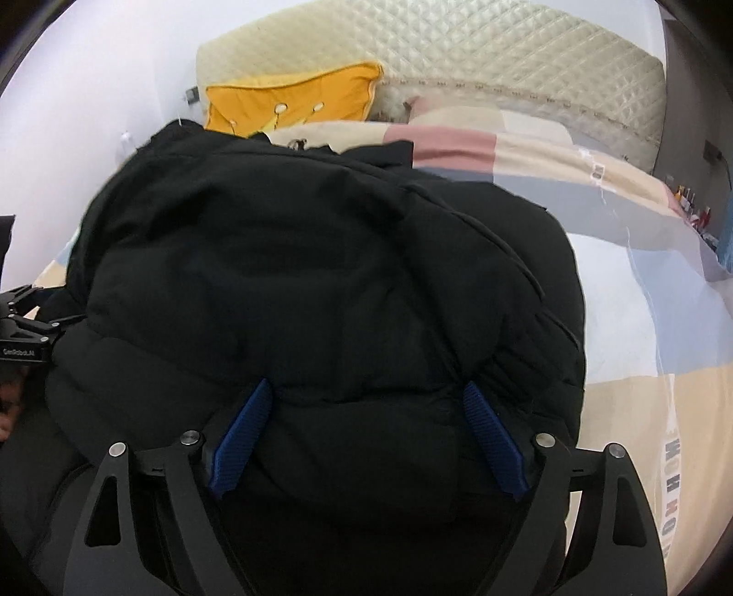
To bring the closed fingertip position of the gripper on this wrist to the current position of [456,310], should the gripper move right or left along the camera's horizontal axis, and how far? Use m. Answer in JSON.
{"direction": "right", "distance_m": 0.032}

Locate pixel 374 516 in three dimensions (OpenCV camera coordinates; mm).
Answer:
(3, 70, 74)

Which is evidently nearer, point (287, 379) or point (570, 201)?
point (287, 379)

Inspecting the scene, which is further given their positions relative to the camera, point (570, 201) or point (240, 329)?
point (570, 201)

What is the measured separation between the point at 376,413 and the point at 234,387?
0.058m

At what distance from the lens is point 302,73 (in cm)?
64.3

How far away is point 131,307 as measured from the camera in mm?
100

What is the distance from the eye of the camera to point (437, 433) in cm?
9.0

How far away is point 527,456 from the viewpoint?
6.0 cm

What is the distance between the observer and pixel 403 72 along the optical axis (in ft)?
1.978

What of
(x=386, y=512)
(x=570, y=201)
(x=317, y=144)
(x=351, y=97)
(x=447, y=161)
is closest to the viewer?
(x=386, y=512)

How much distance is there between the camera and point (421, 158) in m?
0.385

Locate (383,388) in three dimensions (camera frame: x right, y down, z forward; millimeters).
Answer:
(7, 30, 99)

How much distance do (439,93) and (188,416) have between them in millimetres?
886

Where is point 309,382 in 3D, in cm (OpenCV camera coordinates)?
(-2.1, 2.9, 10.2)

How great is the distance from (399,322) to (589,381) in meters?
0.153

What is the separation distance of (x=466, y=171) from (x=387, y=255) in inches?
12.57

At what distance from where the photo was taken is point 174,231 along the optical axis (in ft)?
0.375

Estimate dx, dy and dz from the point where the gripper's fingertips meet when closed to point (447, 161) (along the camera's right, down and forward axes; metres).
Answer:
(0.124, -0.251, 0.238)

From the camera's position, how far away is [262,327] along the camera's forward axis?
10.3 centimetres

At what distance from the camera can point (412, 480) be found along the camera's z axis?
0.257ft

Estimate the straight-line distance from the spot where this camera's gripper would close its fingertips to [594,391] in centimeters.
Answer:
15.7

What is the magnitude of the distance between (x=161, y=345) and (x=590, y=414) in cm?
24.4

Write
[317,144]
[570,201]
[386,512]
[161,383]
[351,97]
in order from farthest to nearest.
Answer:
[351,97] → [317,144] → [570,201] → [161,383] → [386,512]

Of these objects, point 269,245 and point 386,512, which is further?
point 269,245

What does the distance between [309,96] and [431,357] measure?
31.15 inches

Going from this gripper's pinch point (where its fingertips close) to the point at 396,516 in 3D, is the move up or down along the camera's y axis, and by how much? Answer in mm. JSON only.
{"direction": "down", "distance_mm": 33}
